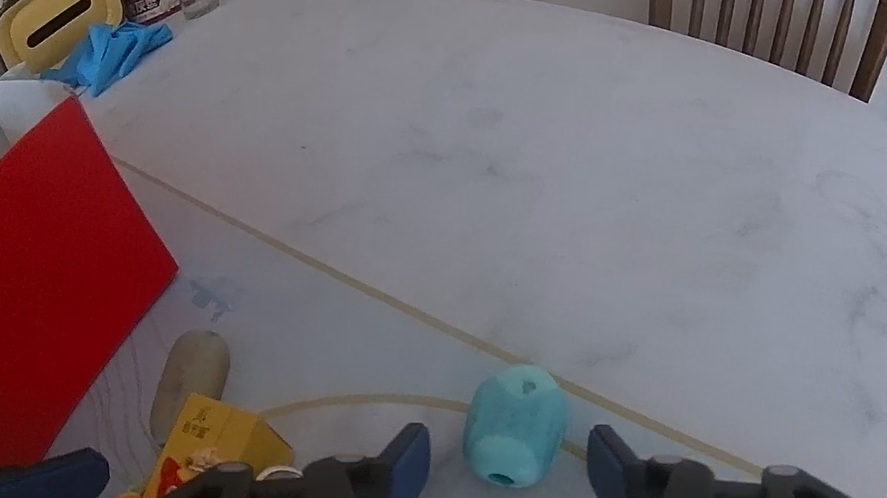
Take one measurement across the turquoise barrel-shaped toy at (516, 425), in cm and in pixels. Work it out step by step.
Actual size ~ 3.1 cm
Edges: (469, 407), (563, 443)
Size in pixels = sqrt((563 - 469)**2 + (443 - 407)**2) = 101 px
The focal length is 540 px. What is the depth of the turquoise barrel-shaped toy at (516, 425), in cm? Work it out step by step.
Depth = focal length * actual size / size in pixels = 540 * 3.1 / 101 = 16.6 cm
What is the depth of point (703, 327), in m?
0.196
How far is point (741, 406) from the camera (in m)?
0.176
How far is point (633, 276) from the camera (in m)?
0.213
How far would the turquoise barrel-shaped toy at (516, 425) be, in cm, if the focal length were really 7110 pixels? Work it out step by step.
Depth = focal length * actual size / size in pixels = 7110 * 3.1 / 101 = 218.2 cm
